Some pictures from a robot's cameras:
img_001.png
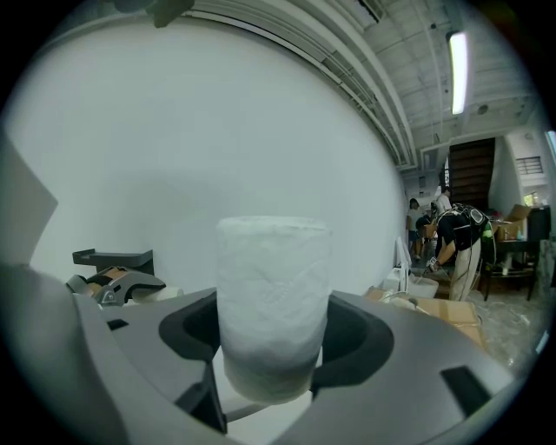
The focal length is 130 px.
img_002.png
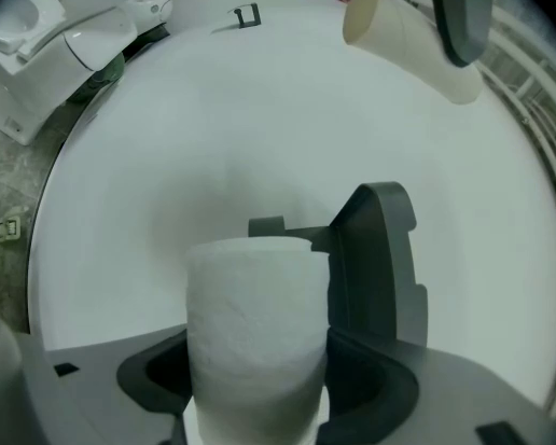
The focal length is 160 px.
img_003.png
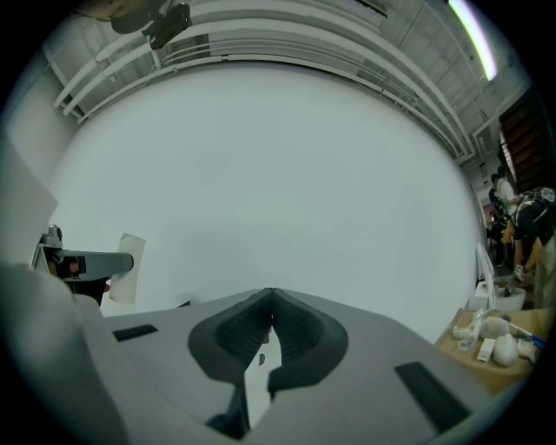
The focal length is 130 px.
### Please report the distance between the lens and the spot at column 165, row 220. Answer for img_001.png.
11 inches

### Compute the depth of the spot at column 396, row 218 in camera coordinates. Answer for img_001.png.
62 inches

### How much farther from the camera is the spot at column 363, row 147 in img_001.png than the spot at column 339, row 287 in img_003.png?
28 inches

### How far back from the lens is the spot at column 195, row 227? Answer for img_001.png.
12 inches

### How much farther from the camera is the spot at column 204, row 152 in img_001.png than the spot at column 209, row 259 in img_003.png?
2 inches

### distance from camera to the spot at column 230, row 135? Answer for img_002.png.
10 inches

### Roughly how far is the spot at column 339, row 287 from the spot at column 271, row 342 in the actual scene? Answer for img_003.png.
8 inches

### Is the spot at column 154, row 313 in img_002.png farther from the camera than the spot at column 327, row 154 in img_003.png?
no

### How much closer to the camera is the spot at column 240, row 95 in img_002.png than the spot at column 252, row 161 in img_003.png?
3 inches

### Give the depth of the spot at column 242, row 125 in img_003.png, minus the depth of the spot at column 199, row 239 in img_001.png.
3 inches

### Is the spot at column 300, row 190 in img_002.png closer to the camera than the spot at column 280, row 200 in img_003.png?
yes

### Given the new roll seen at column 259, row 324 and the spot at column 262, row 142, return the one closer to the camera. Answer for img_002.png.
the new roll seen at column 259, row 324

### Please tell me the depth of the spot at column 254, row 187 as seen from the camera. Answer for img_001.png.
16 inches

